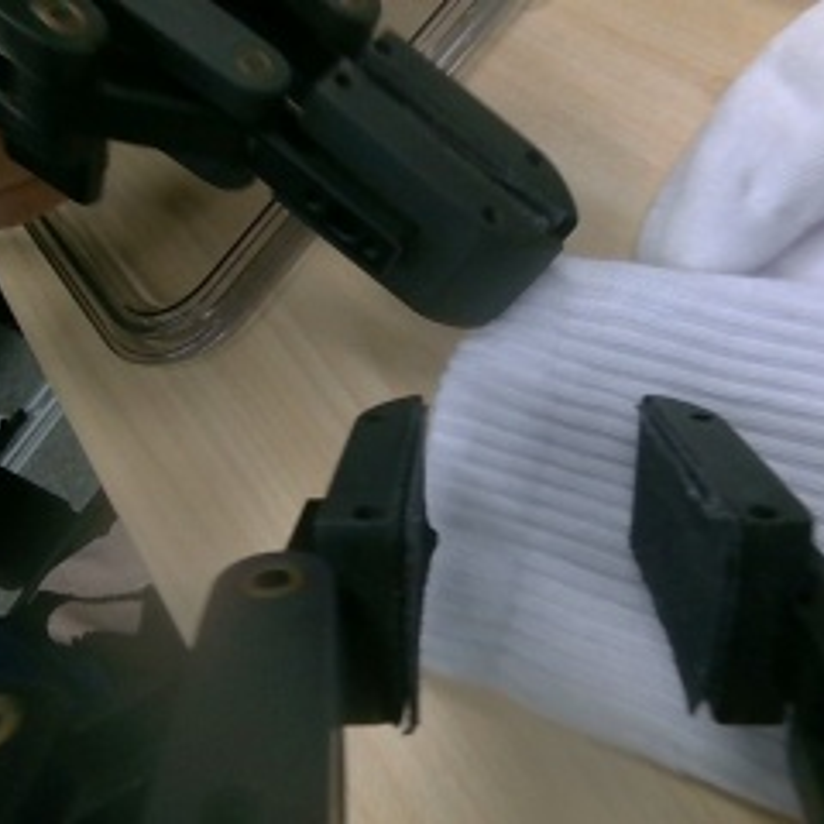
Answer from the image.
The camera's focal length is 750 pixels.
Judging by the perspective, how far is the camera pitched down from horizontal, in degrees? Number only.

54

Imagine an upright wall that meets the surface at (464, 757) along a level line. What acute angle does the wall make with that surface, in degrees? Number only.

90

